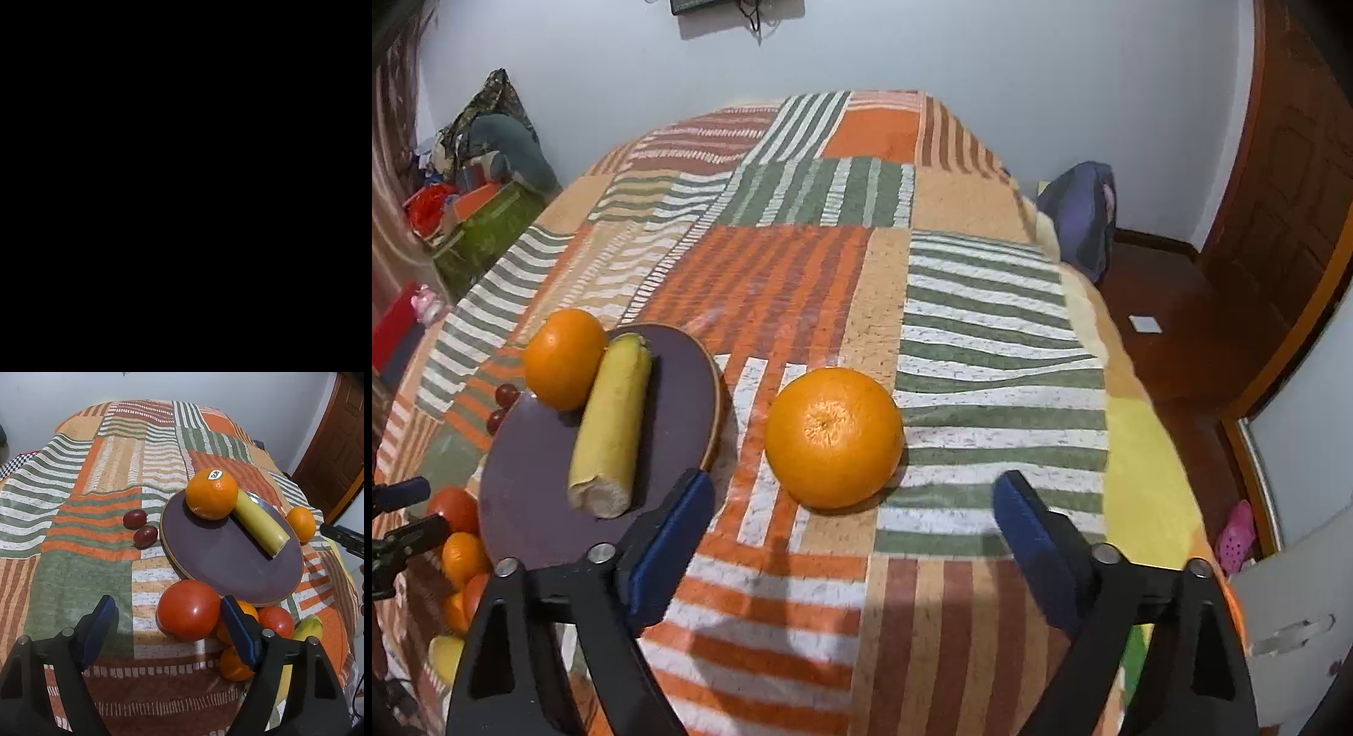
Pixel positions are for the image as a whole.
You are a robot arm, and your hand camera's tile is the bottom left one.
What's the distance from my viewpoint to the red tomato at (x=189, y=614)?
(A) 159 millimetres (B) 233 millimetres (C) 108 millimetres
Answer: (C)
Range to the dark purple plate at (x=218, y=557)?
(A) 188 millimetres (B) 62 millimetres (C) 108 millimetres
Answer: (A)
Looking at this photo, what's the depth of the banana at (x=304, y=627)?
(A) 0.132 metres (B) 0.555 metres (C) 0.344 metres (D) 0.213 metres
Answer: (A)
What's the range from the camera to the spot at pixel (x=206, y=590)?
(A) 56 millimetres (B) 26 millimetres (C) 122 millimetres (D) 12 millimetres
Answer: (C)
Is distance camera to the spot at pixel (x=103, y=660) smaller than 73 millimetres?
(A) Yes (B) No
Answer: (B)
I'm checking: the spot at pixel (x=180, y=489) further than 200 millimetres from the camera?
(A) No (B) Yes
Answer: (B)
